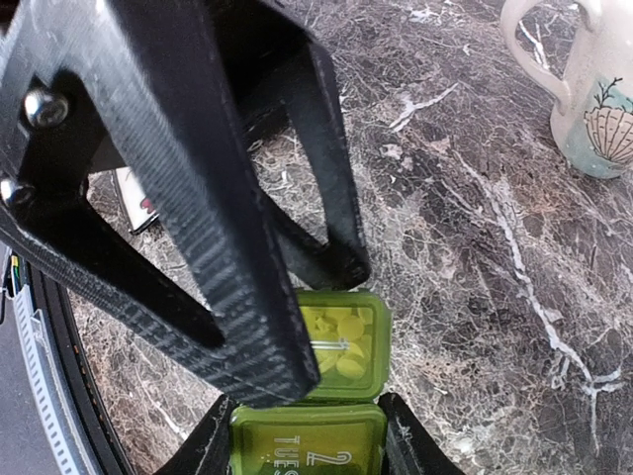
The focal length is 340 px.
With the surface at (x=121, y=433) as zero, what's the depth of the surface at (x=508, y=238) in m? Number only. -0.044
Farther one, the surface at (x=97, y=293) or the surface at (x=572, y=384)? surface at (x=572, y=384)
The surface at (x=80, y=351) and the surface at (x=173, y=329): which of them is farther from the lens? surface at (x=80, y=351)
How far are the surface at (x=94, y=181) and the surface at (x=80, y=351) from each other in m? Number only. 0.190
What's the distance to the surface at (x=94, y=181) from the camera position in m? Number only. 0.335
